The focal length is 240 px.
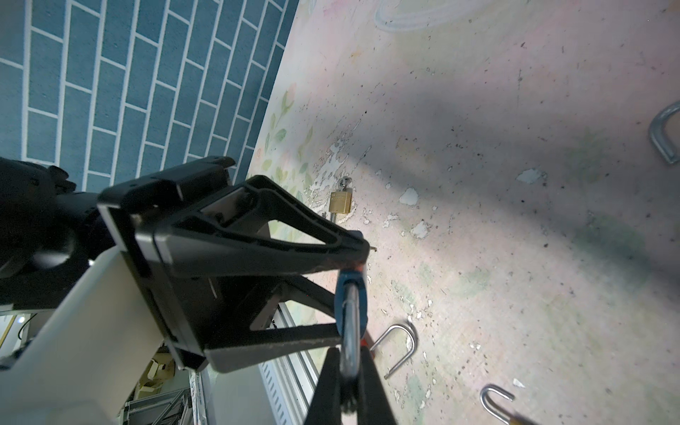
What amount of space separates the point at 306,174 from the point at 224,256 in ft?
1.067

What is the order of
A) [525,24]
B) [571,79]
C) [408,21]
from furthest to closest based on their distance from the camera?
[408,21], [525,24], [571,79]

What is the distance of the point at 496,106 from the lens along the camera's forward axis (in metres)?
0.199

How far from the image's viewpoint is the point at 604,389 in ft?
0.449

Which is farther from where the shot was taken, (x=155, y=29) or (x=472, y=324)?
(x=155, y=29)

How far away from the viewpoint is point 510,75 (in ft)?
0.635

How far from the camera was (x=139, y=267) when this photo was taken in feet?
0.344

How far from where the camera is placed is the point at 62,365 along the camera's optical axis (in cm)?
7.4

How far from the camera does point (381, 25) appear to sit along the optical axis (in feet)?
1.029

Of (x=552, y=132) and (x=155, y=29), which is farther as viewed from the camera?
(x=155, y=29)

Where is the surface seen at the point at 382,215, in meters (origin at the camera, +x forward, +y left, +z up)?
(0.273, -0.042, 0.007)

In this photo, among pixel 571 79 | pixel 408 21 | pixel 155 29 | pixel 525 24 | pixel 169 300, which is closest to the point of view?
pixel 169 300

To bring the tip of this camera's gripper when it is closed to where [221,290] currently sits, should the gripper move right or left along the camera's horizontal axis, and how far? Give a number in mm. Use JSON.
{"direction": "left", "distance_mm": 64}

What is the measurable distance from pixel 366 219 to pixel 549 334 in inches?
7.35

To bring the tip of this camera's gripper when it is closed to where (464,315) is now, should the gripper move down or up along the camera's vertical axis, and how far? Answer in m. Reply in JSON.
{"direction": "down", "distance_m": 0.021}

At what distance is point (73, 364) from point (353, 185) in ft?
0.891

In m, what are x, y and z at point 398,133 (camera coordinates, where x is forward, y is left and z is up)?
(0.270, -0.060, 0.094)

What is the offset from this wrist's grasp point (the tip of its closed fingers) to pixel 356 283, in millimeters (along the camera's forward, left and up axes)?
(7, -6, 26)

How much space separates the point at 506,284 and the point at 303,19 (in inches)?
22.47

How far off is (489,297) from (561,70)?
0.530 ft

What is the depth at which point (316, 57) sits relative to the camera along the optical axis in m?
0.433

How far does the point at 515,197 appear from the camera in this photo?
181 millimetres

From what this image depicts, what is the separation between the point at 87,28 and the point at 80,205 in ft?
1.674

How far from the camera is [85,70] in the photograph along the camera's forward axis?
44.5cm

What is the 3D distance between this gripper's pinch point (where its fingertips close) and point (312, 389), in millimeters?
287

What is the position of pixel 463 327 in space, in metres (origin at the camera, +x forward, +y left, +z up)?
(0.196, -0.096, -0.080)

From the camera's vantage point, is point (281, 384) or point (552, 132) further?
point (281, 384)
